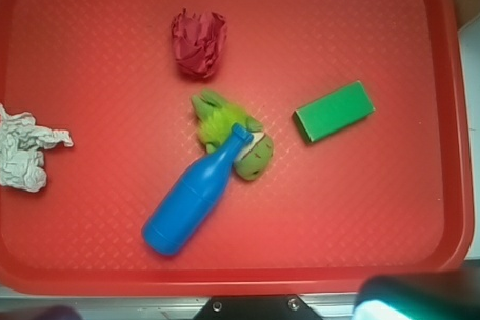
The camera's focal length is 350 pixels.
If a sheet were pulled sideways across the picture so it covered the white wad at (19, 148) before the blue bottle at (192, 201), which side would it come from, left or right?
Left.
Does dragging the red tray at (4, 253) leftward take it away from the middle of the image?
Yes.
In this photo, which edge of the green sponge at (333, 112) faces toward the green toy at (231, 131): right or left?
Left.
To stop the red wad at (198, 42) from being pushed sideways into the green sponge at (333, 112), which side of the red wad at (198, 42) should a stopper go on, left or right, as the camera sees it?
Right.
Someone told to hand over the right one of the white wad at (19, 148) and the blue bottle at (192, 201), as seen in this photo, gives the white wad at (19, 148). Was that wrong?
Yes.
